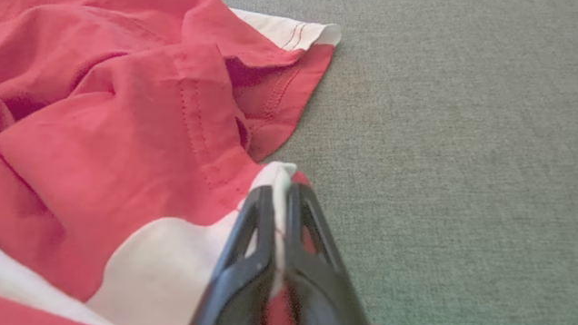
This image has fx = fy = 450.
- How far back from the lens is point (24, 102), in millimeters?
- ~177 mm.
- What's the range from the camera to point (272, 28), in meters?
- ~0.234 m.
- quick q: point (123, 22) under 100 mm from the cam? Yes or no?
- No.
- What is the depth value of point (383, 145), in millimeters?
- ~190 mm.
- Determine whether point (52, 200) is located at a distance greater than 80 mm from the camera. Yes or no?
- Yes.
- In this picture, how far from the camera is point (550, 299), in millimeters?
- ~147 mm.
